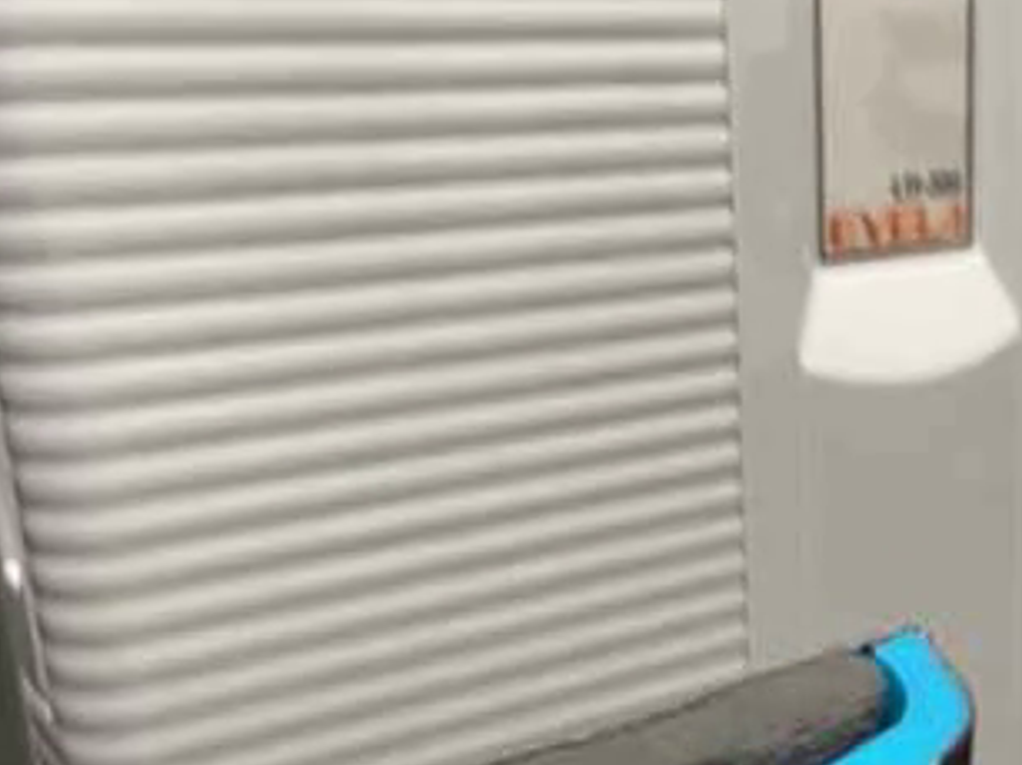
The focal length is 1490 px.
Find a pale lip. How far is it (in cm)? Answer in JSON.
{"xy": [913, 320], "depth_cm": 28.0}
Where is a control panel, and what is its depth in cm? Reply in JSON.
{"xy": [900, 41], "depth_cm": 26.6}
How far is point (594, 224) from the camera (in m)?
0.242
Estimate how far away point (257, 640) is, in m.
0.229
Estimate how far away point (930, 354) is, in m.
0.283
